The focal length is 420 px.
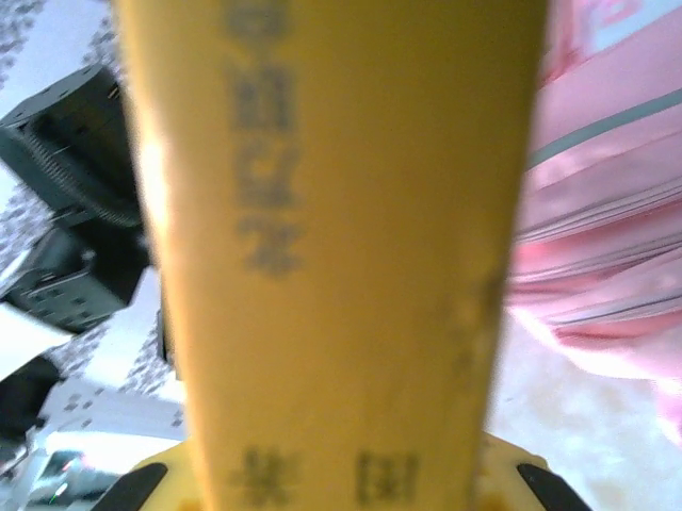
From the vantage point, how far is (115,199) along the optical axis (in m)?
0.214

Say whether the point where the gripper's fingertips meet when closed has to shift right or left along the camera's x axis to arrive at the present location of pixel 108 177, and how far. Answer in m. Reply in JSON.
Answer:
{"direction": "left", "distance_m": 0.117}

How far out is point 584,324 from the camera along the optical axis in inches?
10.45

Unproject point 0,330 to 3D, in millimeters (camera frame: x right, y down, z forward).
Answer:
(-224, 46, 273)

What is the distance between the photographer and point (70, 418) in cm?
41.1

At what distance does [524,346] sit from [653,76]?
0.794ft

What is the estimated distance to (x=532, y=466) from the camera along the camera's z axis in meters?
0.063

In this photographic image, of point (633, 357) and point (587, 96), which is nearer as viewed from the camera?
point (633, 357)

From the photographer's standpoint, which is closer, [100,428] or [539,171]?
[539,171]

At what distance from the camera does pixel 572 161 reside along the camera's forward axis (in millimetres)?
286

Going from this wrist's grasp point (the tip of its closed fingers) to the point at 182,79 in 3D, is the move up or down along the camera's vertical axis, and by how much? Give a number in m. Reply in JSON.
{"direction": "up", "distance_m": 0.052}

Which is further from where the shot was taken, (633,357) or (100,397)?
(100,397)

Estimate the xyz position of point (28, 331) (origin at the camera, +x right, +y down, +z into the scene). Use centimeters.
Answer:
(-20.6, 4.7, 27.3)

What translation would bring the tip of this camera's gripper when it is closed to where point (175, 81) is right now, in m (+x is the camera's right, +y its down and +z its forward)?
(-0.016, -0.052, -0.054)

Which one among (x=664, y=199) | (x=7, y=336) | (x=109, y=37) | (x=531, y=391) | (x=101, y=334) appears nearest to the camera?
(x=664, y=199)

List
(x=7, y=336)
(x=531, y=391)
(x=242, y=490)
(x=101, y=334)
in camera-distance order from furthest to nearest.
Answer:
1. (x=101, y=334)
2. (x=531, y=391)
3. (x=7, y=336)
4. (x=242, y=490)

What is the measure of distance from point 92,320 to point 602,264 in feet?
1.059

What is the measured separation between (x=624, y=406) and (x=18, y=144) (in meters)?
0.417

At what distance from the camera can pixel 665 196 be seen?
242 mm

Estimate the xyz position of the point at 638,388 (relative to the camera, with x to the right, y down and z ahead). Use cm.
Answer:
(22.0, 9.5, 30.7)

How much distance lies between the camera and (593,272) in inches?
10.30

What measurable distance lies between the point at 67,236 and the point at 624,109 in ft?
1.174

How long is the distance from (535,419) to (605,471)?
65mm

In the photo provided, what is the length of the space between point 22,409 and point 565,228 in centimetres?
49.3

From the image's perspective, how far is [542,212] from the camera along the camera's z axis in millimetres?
287

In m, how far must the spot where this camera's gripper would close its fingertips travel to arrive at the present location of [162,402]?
0.440

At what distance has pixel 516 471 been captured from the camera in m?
0.061
